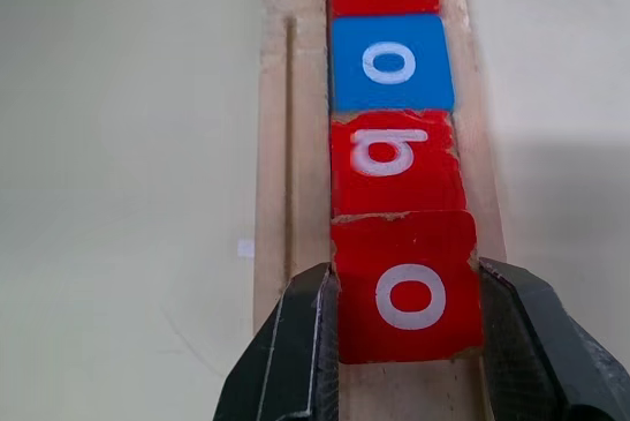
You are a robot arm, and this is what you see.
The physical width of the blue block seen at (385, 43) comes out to 3.1cm.
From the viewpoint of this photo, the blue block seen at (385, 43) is 12.0cm away.
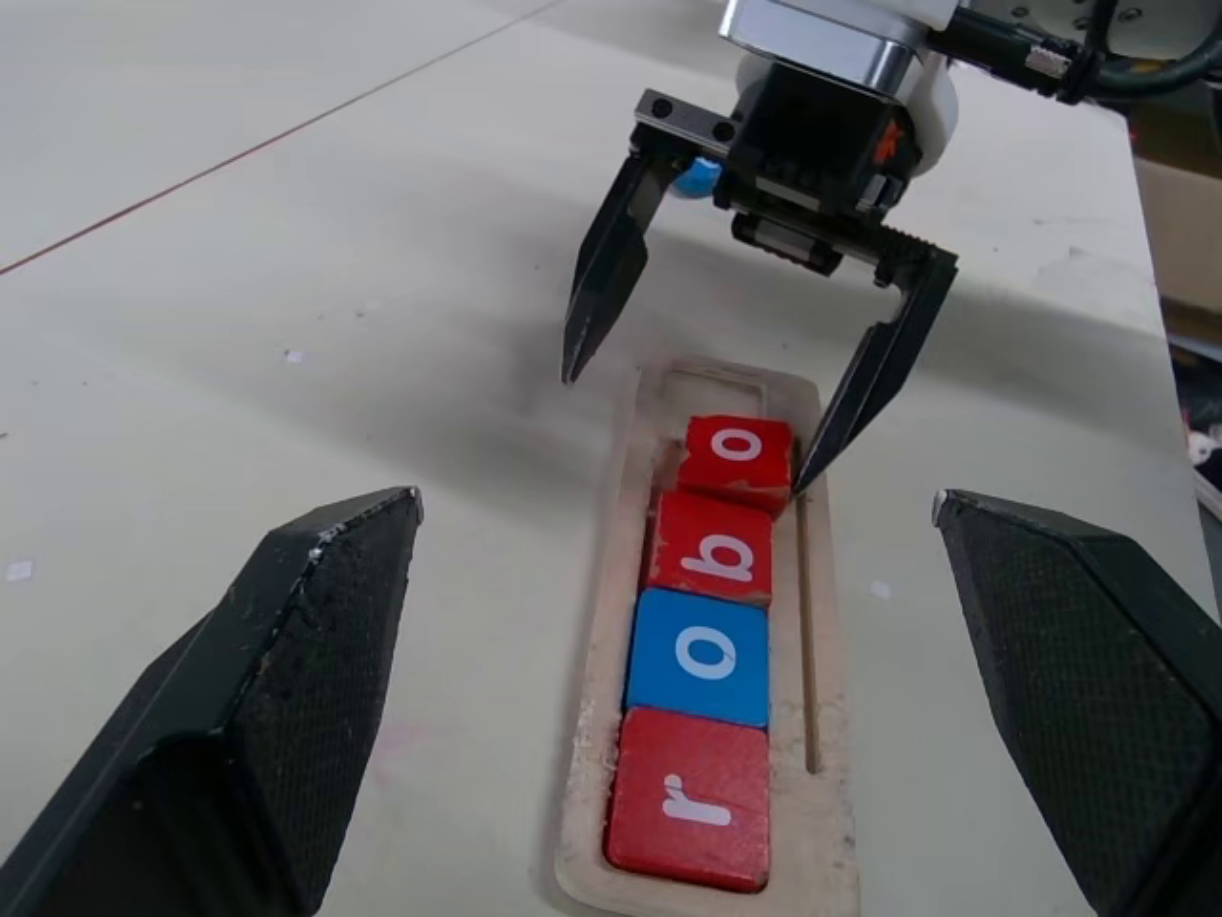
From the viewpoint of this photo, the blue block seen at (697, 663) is 17.1cm away.
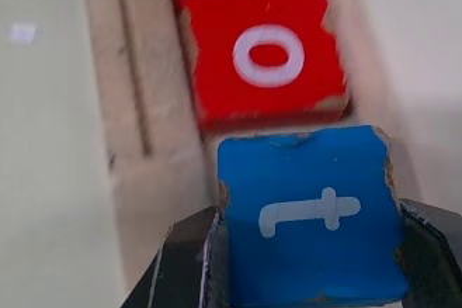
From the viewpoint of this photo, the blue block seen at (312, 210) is 9.5cm away.
